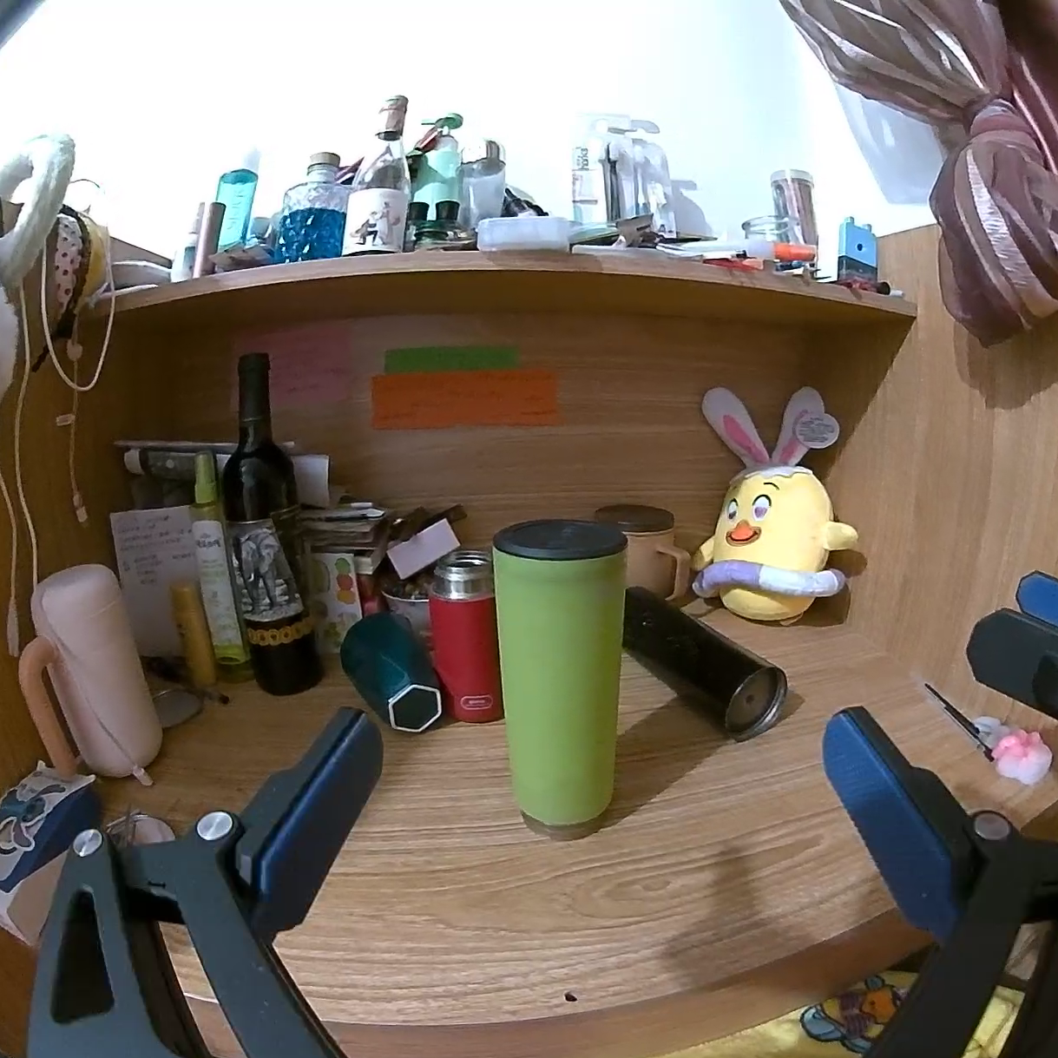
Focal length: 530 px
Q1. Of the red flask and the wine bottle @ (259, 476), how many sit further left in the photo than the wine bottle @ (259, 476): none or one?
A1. None

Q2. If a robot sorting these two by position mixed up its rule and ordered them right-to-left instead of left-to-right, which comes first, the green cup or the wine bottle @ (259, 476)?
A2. The green cup

